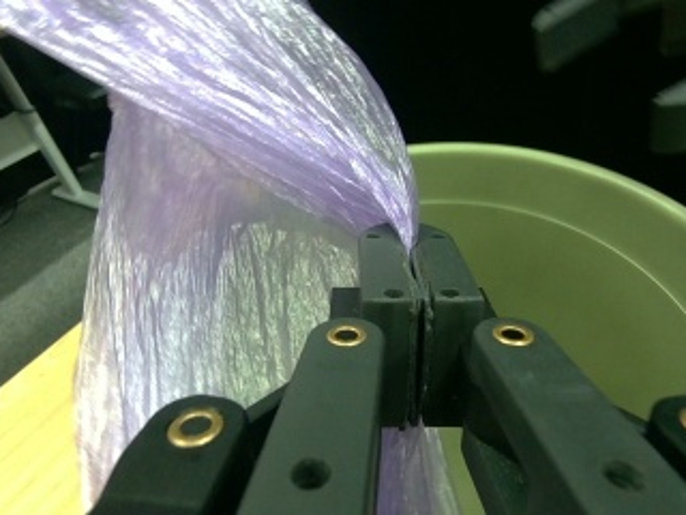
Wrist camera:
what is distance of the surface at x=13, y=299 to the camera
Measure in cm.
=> The range from the camera to the surface at x=13, y=299 is 156 cm.
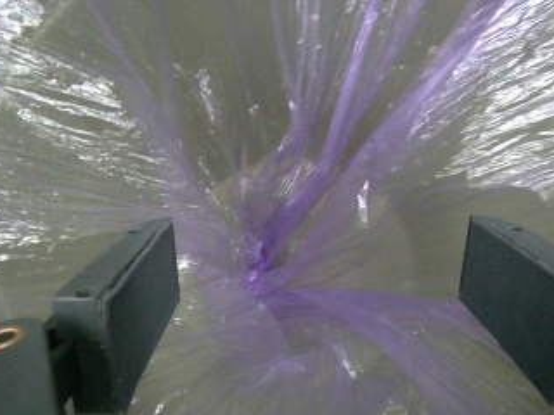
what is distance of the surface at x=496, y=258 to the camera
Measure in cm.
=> The range from the camera to the surface at x=496, y=258 is 8 cm.
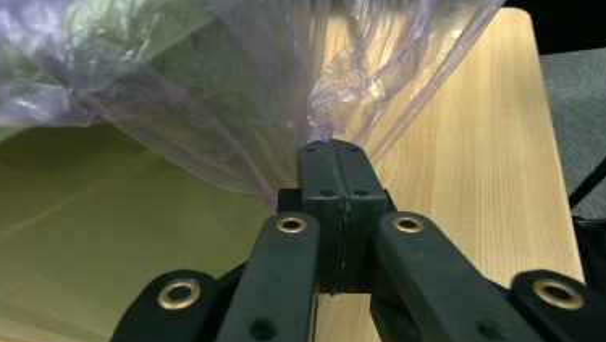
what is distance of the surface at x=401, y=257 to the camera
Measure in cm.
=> The range from the camera to the surface at x=401, y=257 is 7 cm.
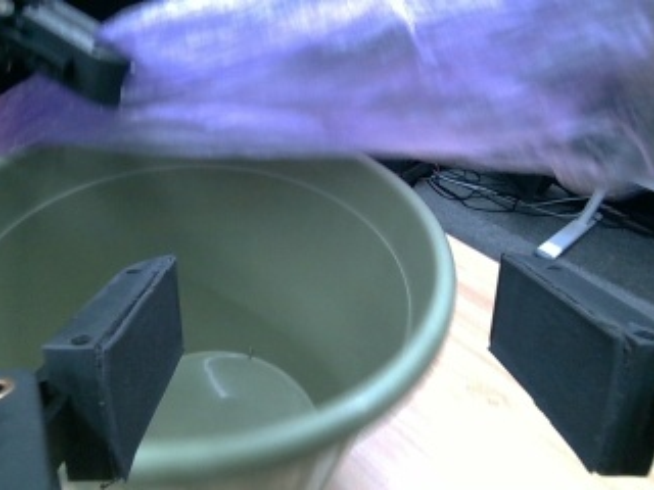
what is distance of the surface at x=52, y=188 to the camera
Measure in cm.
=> The range from the camera to the surface at x=52, y=188 is 21 cm.
